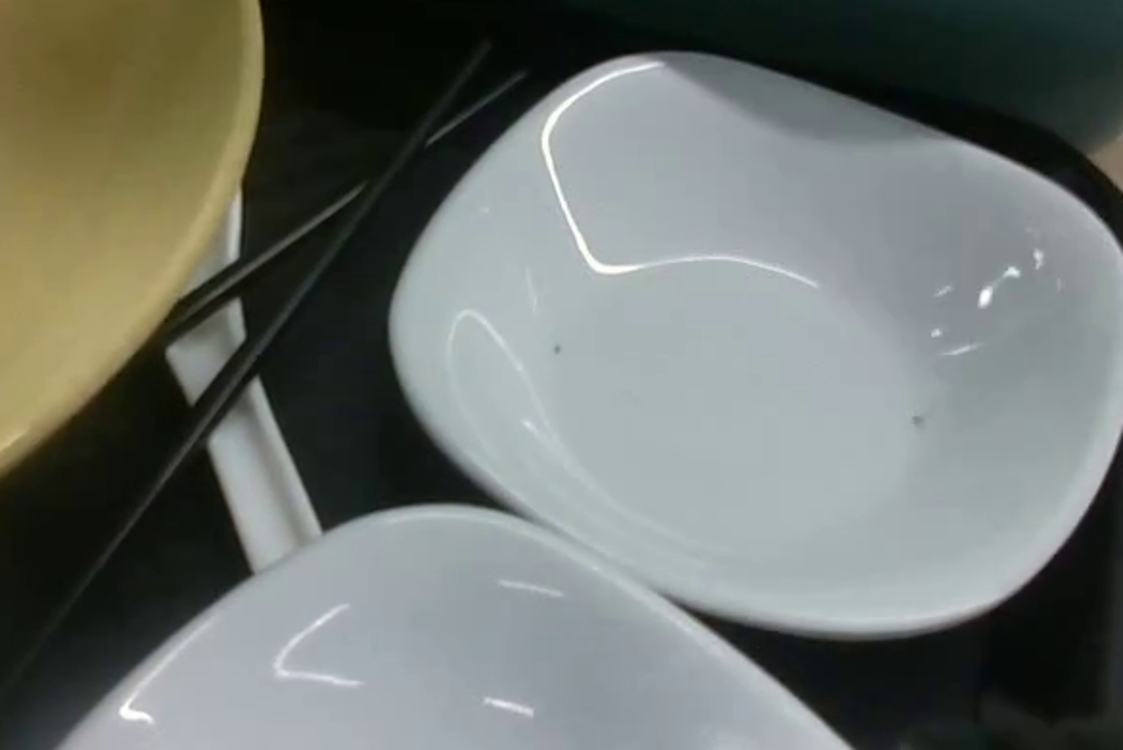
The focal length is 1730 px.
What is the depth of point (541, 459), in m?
0.331
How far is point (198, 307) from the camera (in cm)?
36.4
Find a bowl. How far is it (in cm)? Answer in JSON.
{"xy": [771, 315], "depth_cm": 37.3}
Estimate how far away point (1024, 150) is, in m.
0.400
